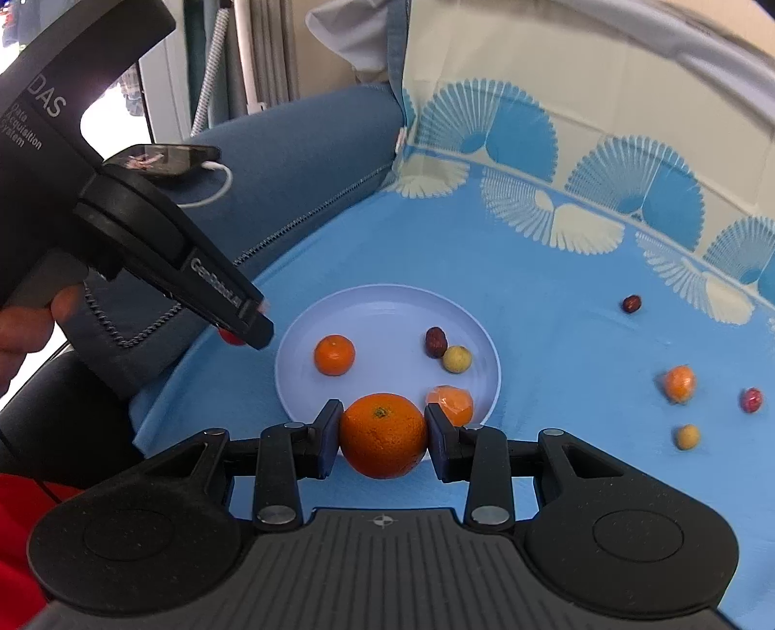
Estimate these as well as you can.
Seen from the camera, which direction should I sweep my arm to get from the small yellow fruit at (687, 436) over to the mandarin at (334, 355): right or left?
Left
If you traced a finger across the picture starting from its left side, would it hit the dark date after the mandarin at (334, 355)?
Yes
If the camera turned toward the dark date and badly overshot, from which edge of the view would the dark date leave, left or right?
Left
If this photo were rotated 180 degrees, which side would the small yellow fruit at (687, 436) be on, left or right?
Left
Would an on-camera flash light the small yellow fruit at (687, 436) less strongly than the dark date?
No
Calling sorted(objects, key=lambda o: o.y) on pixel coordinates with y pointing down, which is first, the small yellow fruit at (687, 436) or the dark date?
The dark date
